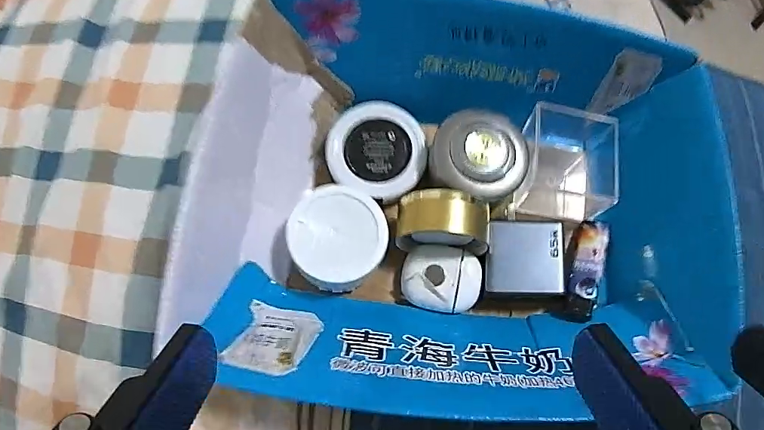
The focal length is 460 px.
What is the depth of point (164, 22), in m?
0.400
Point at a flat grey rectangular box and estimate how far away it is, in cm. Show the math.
Pixel: (527, 259)
Opposite edges: (525, 220), (525, 296)
Span in pixels = 296 − 220 = 76 px
Actual span ≈ 5.4 cm
Distance from the camera = focal length × actual span / span in pixels = 460 × 5.4 / 76 = 32.7 cm
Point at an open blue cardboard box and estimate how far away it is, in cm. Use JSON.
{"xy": [465, 361], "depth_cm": 26.0}
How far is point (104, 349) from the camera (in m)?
0.300
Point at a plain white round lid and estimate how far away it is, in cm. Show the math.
Pixel: (339, 238)
Opposite edges: (300, 274), (370, 197)
Span in pixels = √((370 − 300)² + (274 − 197)²) = 104 px
Actual span ≈ 6.9 cm
Distance from the camera = focal length × actual span / span in pixels = 460 × 6.9 / 104 = 30.5 cm
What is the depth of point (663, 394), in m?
0.076
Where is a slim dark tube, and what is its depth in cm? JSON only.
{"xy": [585, 265], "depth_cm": 31.9}
